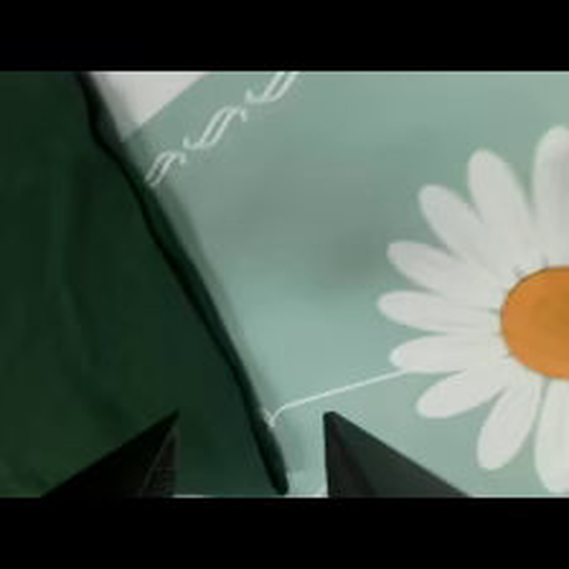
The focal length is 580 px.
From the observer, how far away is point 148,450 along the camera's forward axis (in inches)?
6.19

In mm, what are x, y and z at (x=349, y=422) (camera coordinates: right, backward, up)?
(33, -186, -34)

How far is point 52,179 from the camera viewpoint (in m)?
0.286

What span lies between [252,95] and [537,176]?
4.21 inches

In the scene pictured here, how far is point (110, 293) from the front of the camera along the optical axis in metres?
0.291

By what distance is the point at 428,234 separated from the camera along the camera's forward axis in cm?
20.9

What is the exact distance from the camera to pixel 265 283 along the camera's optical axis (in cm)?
25.1

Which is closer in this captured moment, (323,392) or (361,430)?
(361,430)

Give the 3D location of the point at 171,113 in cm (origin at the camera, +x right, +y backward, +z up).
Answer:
(-3.2, -24.7, 8.6)

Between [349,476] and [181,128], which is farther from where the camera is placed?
[181,128]

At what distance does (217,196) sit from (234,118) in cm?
3.3

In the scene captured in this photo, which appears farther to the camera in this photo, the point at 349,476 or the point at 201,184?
the point at 201,184

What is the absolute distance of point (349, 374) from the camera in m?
0.243

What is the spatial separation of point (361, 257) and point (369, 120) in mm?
50

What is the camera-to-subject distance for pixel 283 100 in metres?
0.220

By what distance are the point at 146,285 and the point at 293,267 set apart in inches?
2.97

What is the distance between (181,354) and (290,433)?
0.063 meters

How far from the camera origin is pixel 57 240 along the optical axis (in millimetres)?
296

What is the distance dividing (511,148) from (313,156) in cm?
7.0

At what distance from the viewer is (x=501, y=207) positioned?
193 mm

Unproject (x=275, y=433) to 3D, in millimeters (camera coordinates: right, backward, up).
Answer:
(13, -273, -55)
